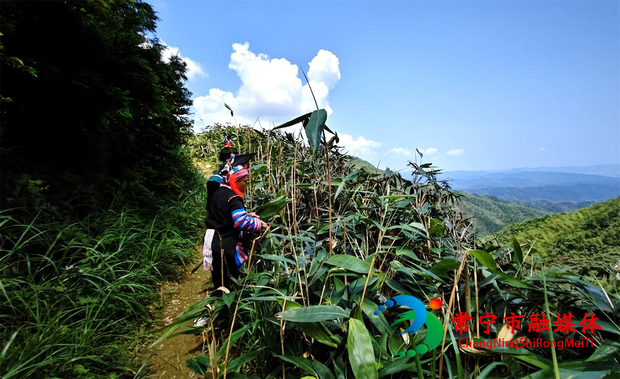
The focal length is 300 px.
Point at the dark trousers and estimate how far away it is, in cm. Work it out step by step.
Pixel: (227, 263)
Opposite edges: (216, 295), (224, 237)
Size in the image = sqrt((224 - 216)**2 + (295 - 237)**2) = 59 px
Real size ~ 58.3 cm
Depth = focal length * real size / size in the image = 300 * 58.3 / 59 = 296.4 cm
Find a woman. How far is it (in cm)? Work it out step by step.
Pixel: (229, 224)
Opposite edges: (219, 295), (237, 156)
Size in the image = sqrt((237 - 219)**2 + (295 - 156)**2) = 140 px
Real size ~ 138.4 cm
Depth = focal length * real size / size in the image = 300 * 138.4 / 140 = 296.6 cm
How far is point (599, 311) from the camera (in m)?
1.648
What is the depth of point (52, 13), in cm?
294.0
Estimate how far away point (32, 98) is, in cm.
283.0
